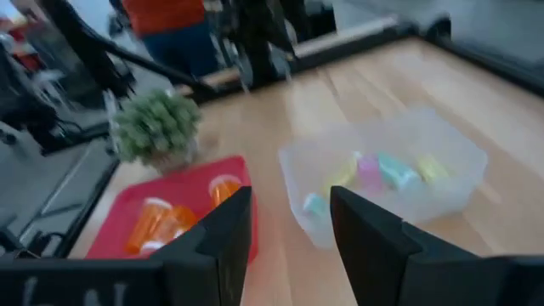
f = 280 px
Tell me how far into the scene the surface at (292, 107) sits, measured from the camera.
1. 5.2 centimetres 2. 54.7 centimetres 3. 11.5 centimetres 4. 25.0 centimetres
2.

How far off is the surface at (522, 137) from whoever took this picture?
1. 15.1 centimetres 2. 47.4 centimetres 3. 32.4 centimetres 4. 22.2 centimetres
3.

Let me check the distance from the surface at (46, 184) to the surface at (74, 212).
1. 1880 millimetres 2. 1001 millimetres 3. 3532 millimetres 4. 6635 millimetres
1.

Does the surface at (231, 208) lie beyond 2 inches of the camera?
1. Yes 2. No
1.

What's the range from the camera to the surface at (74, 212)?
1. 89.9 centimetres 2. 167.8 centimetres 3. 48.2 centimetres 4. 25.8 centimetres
3.

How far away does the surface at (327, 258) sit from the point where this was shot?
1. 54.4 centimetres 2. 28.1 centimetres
2.

